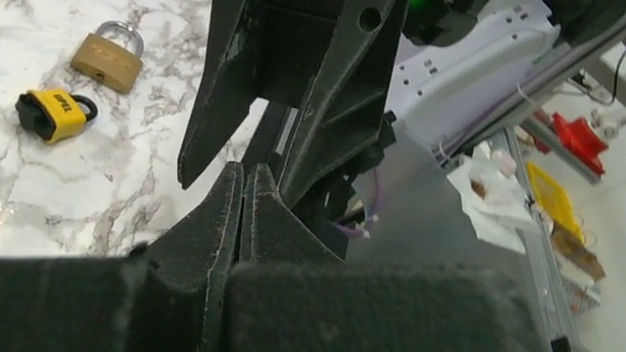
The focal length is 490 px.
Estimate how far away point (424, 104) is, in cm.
50.7
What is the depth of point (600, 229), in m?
2.519
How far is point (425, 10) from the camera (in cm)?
31.1
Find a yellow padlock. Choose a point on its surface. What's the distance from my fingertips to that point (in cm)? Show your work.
Where the fingertips would meet: pixel (247, 173), depth: about 14.9 cm
Yellow padlock: pixel (56, 114), depth: about 42.2 cm
Ahead = object depth - fingertip depth = 42.2 - 14.9 = 27.3 cm
Right of the fingertips: about -17.9 cm
Down from the fingertips: about -1.7 cm
Total distance = sqrt(ahead^2 + right^2 + down^2) = sqrt(27.3^2 + (-17.9)^2 + (-1.7)^2) = 32.7 cm
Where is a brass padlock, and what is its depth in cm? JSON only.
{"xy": [107, 56], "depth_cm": 51.8}
